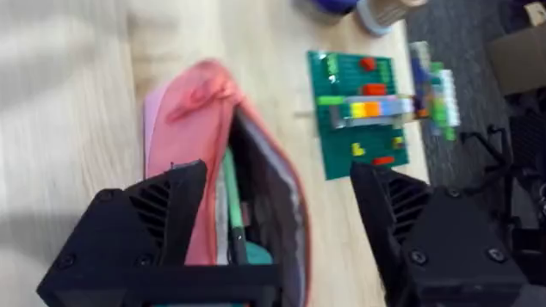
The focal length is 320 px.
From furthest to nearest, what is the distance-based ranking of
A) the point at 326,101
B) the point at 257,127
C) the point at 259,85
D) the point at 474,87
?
the point at 474,87, the point at 259,85, the point at 326,101, the point at 257,127

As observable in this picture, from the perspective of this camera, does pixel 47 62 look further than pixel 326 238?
No

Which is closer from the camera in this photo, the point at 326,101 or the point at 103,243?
the point at 103,243

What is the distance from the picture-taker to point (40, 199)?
240 millimetres

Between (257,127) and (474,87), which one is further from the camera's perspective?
(474,87)

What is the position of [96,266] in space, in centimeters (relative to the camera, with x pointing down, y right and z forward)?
(3.8, -5.9, 10.6)

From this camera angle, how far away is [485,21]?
260.9 cm

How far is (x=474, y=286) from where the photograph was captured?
0.325 ft

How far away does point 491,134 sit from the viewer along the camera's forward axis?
2372mm

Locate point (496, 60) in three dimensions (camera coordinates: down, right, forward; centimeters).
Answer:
(-77.2, 185.0, 256.5)

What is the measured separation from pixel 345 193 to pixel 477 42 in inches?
108.82

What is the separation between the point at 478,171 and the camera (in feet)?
7.243

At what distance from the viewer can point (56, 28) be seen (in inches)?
9.90

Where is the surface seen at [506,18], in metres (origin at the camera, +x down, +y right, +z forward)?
(-1.248, 2.153, 2.845)

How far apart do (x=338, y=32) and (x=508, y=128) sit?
2828 millimetres

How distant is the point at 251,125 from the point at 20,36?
0.189 meters

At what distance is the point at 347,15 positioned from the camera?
42.9cm

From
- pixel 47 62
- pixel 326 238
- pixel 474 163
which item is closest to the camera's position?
pixel 47 62

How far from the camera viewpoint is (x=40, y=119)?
24.3cm

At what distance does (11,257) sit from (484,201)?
2.559m

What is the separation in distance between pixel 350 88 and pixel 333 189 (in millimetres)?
136

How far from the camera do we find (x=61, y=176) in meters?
0.247

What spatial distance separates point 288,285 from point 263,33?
26.4 centimetres
